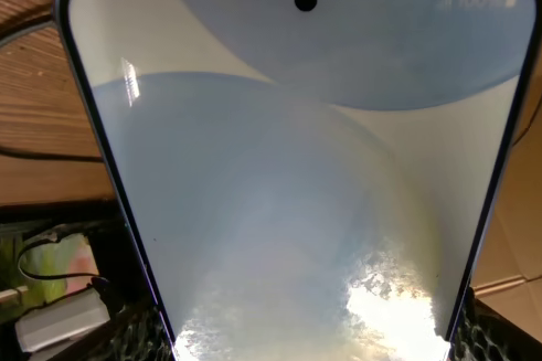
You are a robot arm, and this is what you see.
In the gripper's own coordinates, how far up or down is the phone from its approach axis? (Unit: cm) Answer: Up: 5.7 centimetres
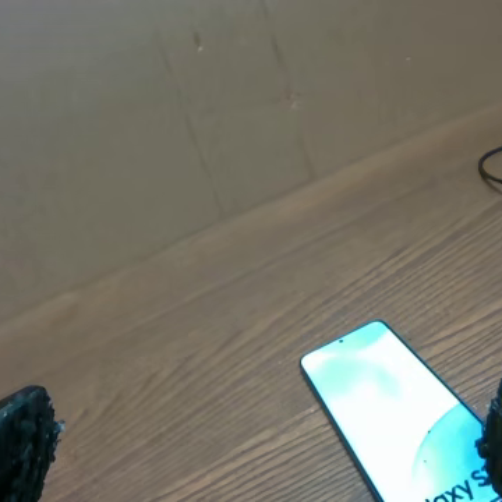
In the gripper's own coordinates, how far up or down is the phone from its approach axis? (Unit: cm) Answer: Down: 14.3 centimetres
